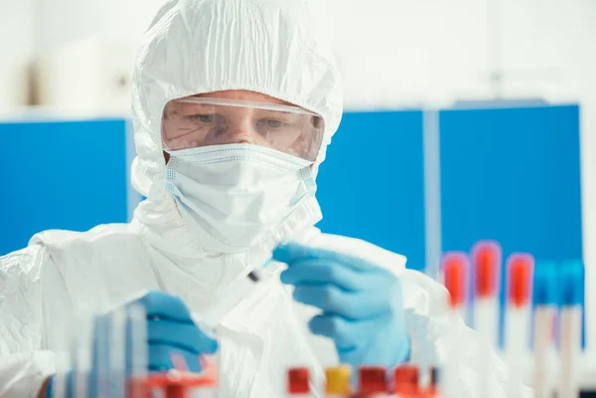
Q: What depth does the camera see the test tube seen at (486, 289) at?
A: 878 mm.
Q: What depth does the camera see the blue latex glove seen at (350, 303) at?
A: 1002 mm.
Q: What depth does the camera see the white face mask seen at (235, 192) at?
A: 1233 mm.
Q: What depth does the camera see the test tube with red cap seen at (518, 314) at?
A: 880 mm.
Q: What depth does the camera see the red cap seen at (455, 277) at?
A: 888 mm.
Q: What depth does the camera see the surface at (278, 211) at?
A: 1272 mm.
